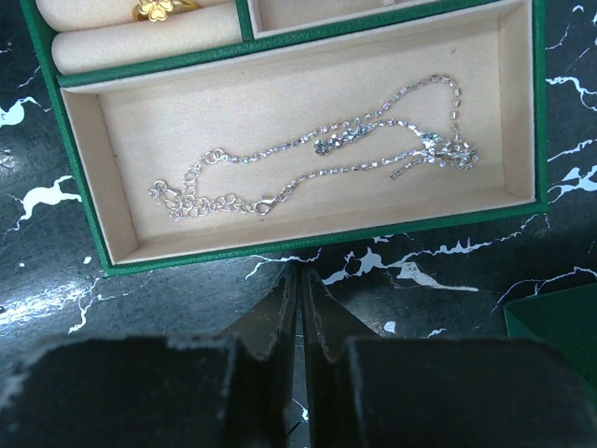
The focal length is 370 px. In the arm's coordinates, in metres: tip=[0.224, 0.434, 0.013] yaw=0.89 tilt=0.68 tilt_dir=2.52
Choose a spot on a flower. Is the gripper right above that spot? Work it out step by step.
Flower: pixel (156, 14)
Going straight down, the gripper lands at: (298, 273)
Gap right in the image: about -0.041 m
Gap up in the image: about 0.090 m
Image right, in the arm's axes = (cos(yaw), sin(yaw)) = (cos(0.89), sin(0.89)) = (0.629, 0.777)
Image up, in the arm's axes = (-sin(yaw), cos(yaw)) = (-0.777, 0.629)
Move = gap right * image right + gap up * image up = -0.041 * (0.629, 0.777) + 0.090 * (-0.777, 0.629) = (-0.096, 0.025) m
Goal = tip + move = (0.224, 0.434) + (-0.096, 0.025) = (0.128, 0.459) m
Distance to move = sqrt((-0.096)^2 + 0.025^2) = 0.099 m
Lined up (within 0.02 m)? 0.099 >= 0.02, so no
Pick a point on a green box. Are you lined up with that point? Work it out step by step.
Green box: pixel (42, 35)
Going straight down, the gripper lands at: (298, 273)
Gap right in the image: about -0.080 m
Gap up in the image: about 0.087 m
Image right, in the arm's axes = (cos(yaw), sin(yaw)) = (cos(0.89), sin(0.89)) = (0.629, 0.777)
Image up, in the arm's axes = (-sin(yaw), cos(yaw)) = (-0.777, 0.629)
Move = gap right * image right + gap up * image up = -0.080 * (0.629, 0.777) + 0.087 * (-0.777, 0.629) = (-0.118, -0.007) m
Goal = tip + move = (0.224, 0.434) + (-0.118, -0.007) = (0.106, 0.427) m
Distance to move = sqrt((-0.118)^2 + (-0.007)^2) = 0.118 m
Lined up (within 0.02 m)? 0.118 >= 0.02, so no
